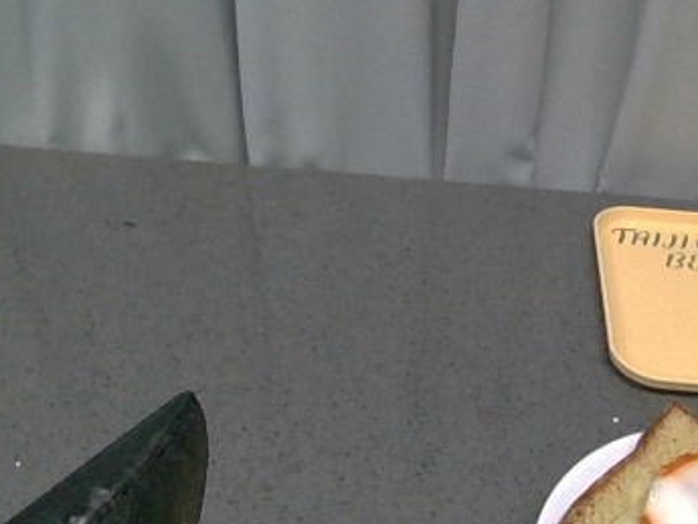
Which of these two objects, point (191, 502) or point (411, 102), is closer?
point (191, 502)

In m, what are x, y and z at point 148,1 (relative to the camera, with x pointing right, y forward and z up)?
(-0.166, 0.711, 0.219)

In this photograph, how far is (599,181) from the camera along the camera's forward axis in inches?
28.59

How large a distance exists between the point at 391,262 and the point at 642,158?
0.25 meters

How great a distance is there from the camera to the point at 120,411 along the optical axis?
0.51 metres

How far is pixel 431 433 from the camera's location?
0.48 m

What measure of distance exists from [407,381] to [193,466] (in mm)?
431

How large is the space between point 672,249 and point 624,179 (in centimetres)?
9.3

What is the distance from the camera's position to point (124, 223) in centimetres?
71.0

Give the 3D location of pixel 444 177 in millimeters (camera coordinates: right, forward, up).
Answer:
(90, 761, 80)

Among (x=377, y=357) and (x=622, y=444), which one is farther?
(x=377, y=357)

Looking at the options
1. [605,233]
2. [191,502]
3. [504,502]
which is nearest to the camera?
[191,502]

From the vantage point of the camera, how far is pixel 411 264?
0.64 meters

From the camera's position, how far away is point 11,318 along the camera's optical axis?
0.60 metres

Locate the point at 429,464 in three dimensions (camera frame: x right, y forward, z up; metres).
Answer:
(0.046, 0.457, -0.115)

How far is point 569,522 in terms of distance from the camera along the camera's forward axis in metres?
0.36

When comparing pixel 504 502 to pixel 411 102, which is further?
pixel 411 102

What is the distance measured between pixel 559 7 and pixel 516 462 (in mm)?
391

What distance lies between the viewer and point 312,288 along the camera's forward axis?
61.7cm

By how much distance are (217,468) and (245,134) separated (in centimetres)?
38.8

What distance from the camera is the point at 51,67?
0.78m

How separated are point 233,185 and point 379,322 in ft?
0.84

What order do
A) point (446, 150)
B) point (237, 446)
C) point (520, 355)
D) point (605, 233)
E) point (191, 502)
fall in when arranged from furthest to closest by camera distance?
point (446, 150) → point (605, 233) → point (520, 355) → point (237, 446) → point (191, 502)
